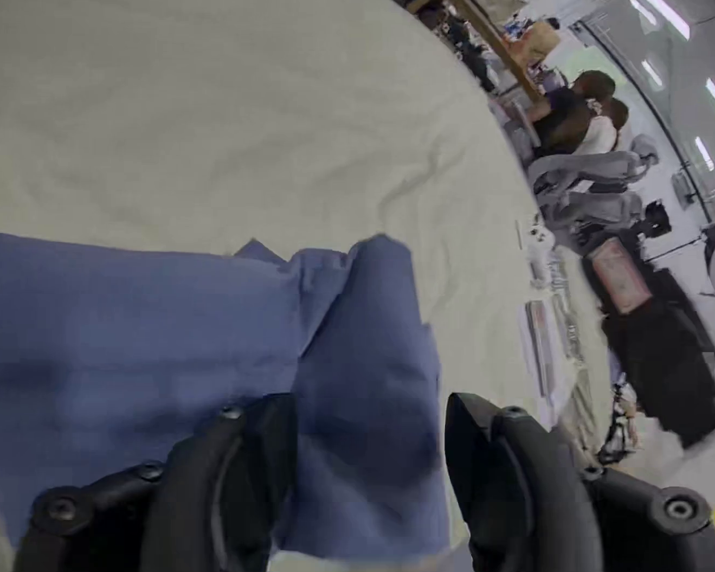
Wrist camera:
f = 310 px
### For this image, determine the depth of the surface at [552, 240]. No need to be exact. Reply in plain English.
The distance from the camera to the surface at [552, 240] is 555 millimeters.

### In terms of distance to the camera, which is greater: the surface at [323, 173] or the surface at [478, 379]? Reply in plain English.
Of the two, the surface at [323, 173] and the surface at [478, 379], the farther is the surface at [478, 379].

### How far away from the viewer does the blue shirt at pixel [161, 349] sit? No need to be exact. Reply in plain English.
From the lens, the blue shirt at pixel [161, 349] is about 125 millimeters away.

